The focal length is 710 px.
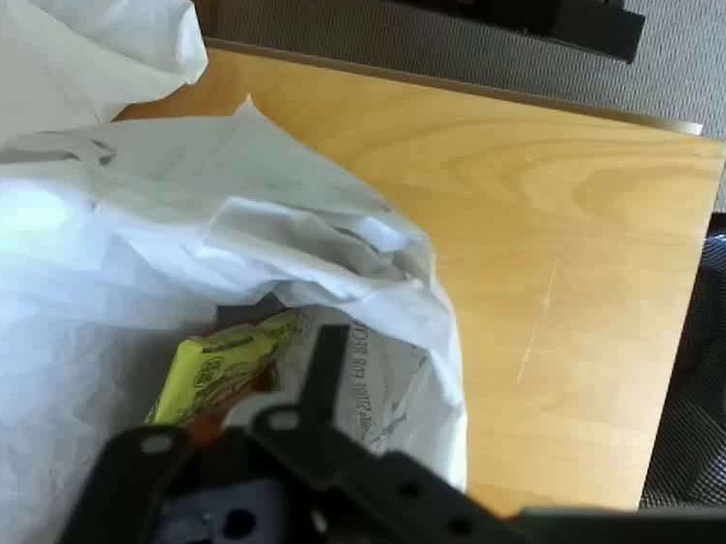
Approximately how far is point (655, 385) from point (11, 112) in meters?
0.479

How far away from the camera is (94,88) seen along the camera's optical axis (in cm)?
47.6

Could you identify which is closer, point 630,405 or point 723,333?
point 630,405

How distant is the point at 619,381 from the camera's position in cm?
49.0

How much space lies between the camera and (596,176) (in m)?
0.469

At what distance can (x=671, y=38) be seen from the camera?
3.903 feet

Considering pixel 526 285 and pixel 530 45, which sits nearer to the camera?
pixel 526 285

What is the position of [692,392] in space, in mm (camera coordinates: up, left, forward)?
(-164, -447, 929)

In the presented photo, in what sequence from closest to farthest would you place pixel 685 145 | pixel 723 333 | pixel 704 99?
1. pixel 685 145
2. pixel 723 333
3. pixel 704 99

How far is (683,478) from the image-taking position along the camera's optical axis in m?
0.926

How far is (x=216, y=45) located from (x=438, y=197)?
0.609 feet

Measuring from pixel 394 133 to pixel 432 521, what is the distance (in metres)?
0.412

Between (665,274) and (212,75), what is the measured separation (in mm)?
338

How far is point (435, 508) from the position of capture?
3.42 inches

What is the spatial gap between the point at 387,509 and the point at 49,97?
1.545 ft

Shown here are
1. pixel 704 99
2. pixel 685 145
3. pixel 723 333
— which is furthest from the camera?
pixel 704 99

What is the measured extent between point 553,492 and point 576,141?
25.3 cm

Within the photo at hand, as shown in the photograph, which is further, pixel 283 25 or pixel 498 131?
pixel 283 25

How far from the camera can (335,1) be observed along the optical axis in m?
1.238

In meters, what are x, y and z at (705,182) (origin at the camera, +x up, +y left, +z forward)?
(0.061, -0.231, 0.462)

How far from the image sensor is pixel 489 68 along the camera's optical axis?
1.232 meters

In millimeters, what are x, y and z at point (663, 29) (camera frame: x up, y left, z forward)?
(418, -518, 1188)

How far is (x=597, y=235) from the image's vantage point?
0.475m
